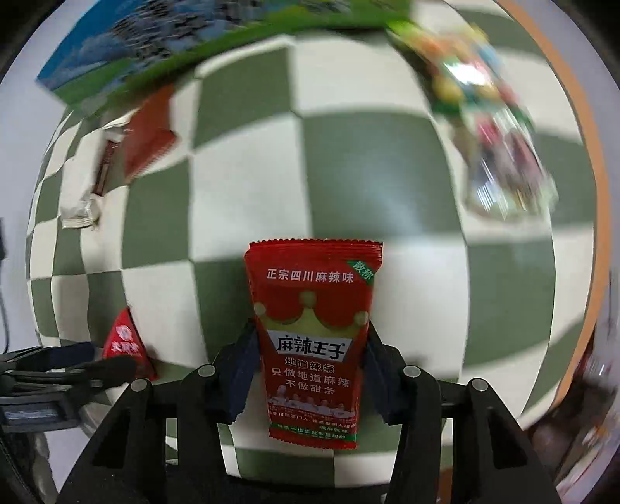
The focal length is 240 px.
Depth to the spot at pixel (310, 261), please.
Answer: Around 9.5 cm
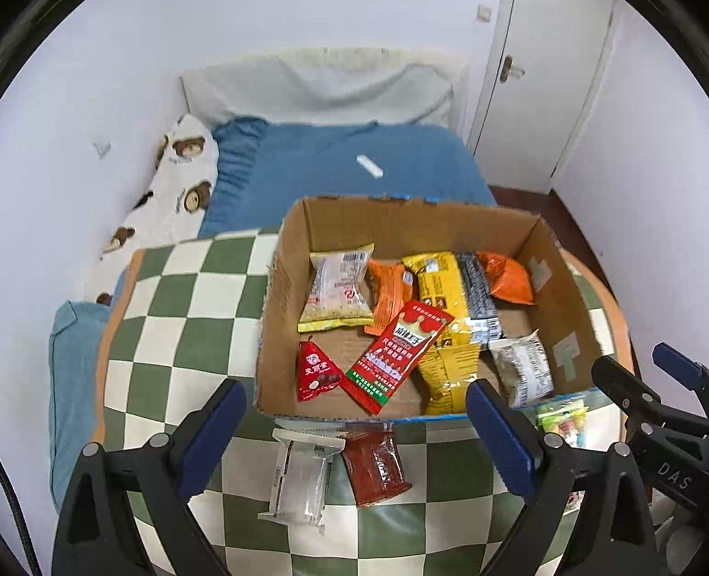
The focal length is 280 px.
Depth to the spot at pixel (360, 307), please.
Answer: Around 31.2 cm
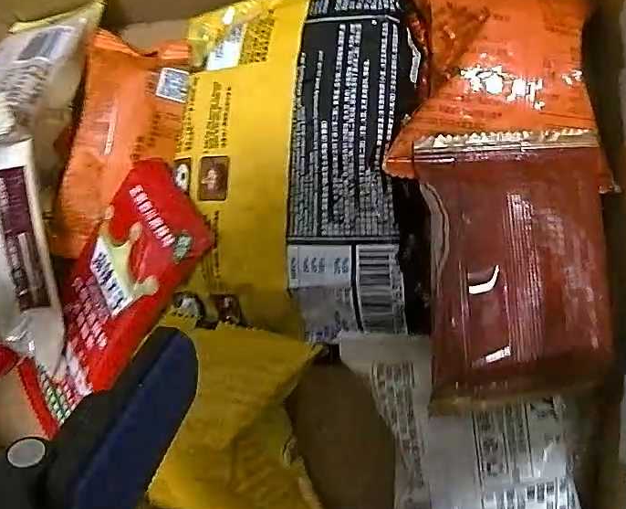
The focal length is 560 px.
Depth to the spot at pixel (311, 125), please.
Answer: Around 20.2 cm
